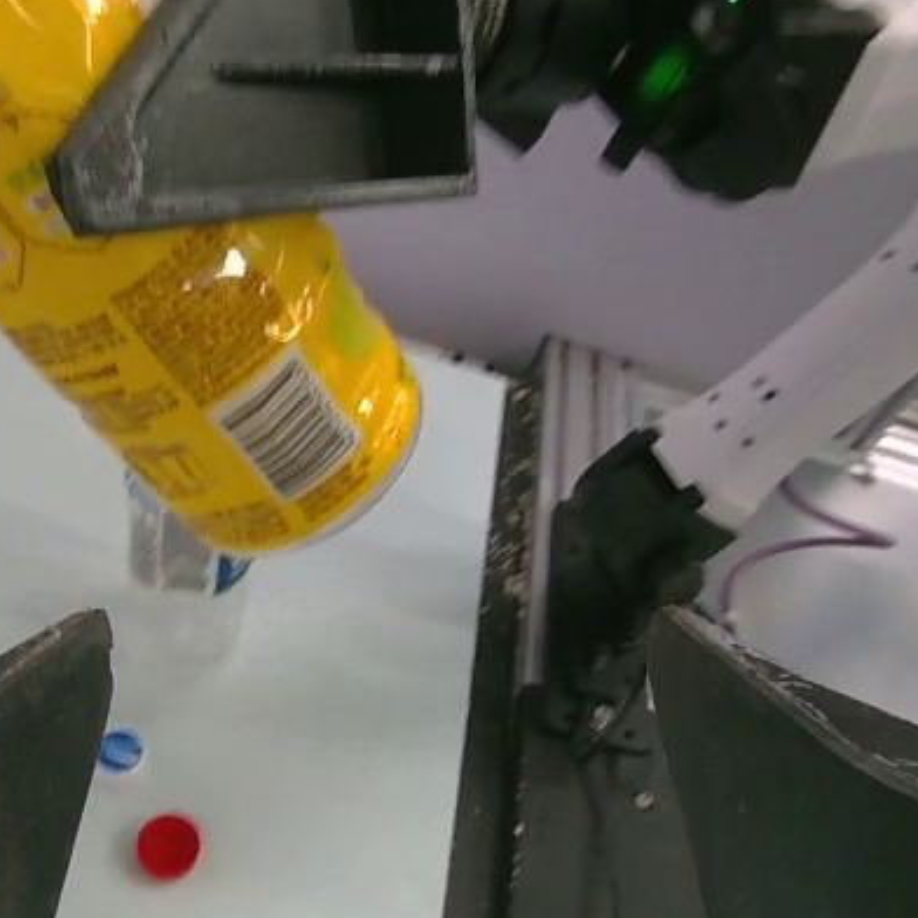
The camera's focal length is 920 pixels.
**Question:** If this photo were converted to a disparity image with closer points shown lighter, which would be darker, the blue cap at 125,748 or the yellow bottle at 223,350?
**Answer:** the blue cap

**Question:** If the photo were rotated 360 degrees, which side would the yellow bottle at 223,350 end up on, left or right?
**Answer:** left

**Question:** Suppose a depth sensor's output is colored so far things are bright and near things are dark. Which of the yellow bottle at 223,350 or the blue cap at 125,748 shows up darker?
**Answer:** the yellow bottle

**Question:** If one arm comes in from the left edge of the photo and another from the right, which arm is farther from the blue cap at 125,748, right or left?
**Answer:** right

**Question:** Which side of the red cap at 172,839 is its near side to the gripper, right or left, as the camera sees it?
**Answer:** right

